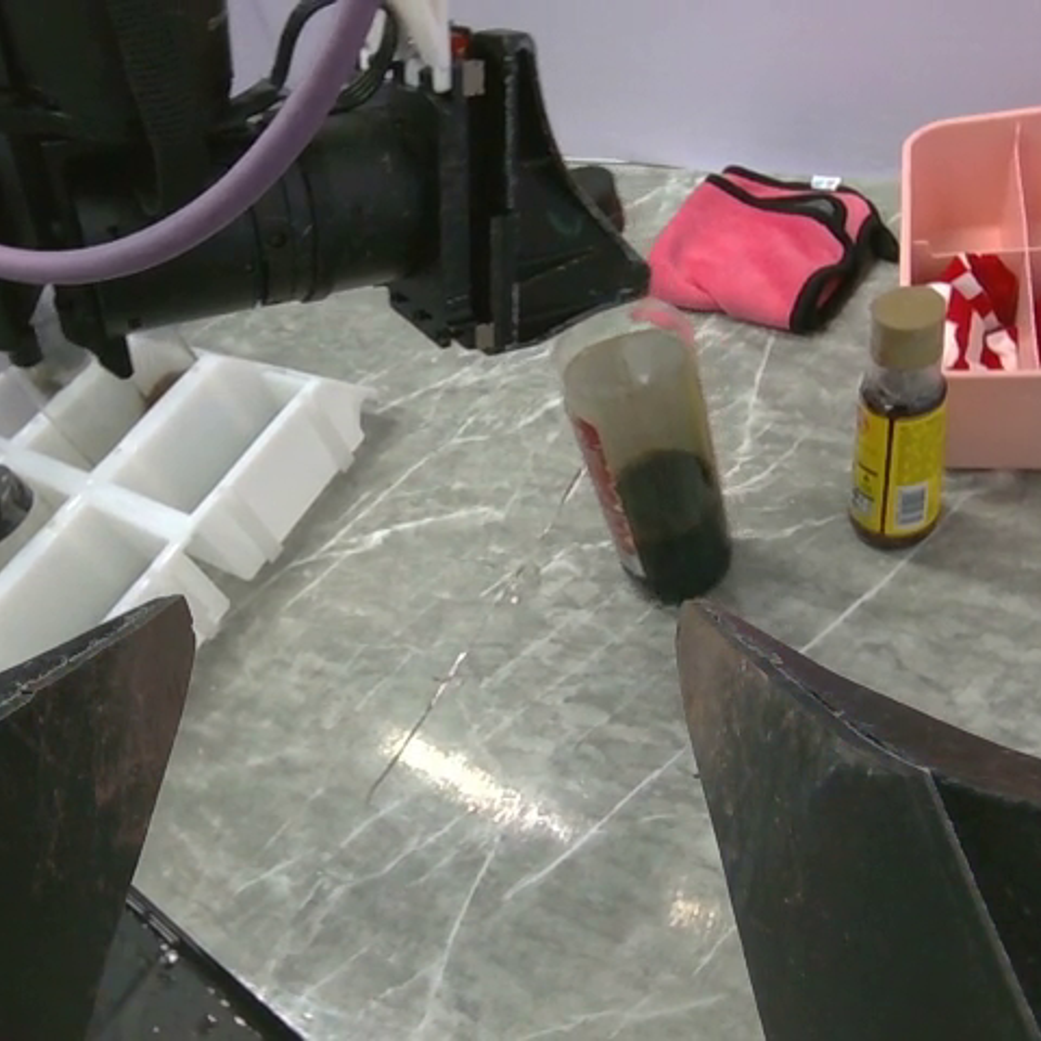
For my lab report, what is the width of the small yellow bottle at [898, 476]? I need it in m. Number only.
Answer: 0.037
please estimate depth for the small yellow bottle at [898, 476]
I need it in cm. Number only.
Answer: 41.9
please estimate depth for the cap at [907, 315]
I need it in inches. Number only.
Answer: 14.2
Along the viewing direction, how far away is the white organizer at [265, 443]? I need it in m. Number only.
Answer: 0.576
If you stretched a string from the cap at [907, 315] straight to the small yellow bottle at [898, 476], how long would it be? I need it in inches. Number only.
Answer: 3.6
